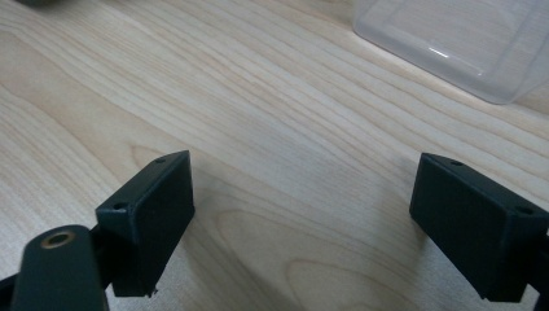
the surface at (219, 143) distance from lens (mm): 118
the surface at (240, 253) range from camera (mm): 97
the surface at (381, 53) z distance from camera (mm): 140
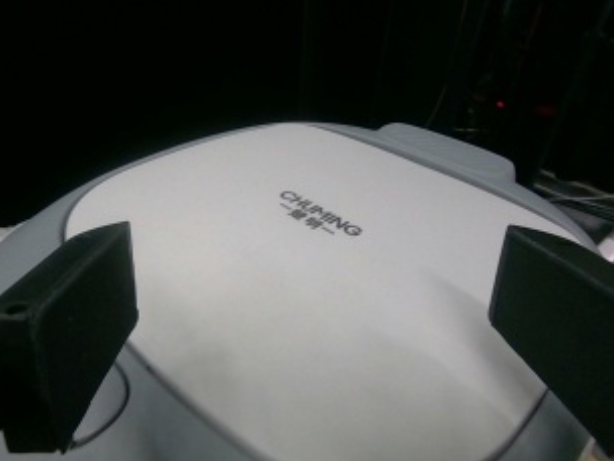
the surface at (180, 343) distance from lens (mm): 110
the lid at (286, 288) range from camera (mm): 137
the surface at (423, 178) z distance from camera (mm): 193
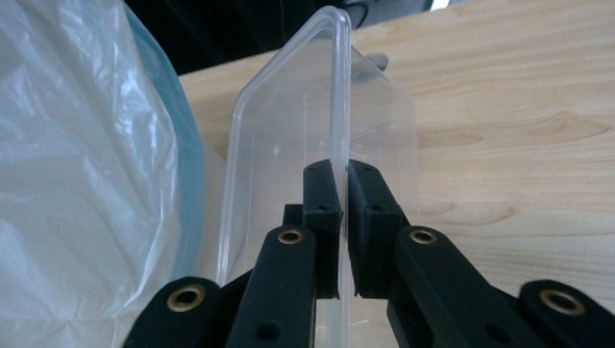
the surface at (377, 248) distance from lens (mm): 79
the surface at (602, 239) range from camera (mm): 162
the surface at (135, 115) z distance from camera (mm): 184
